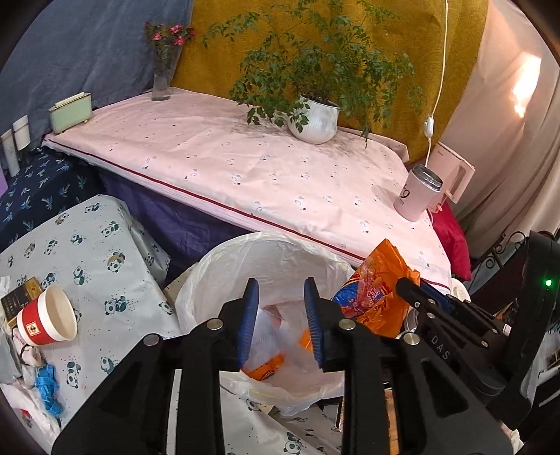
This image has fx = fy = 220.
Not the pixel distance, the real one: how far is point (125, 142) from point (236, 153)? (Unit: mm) 292
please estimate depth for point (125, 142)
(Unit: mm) 397
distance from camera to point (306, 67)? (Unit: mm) 508
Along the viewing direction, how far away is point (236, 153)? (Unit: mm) 476
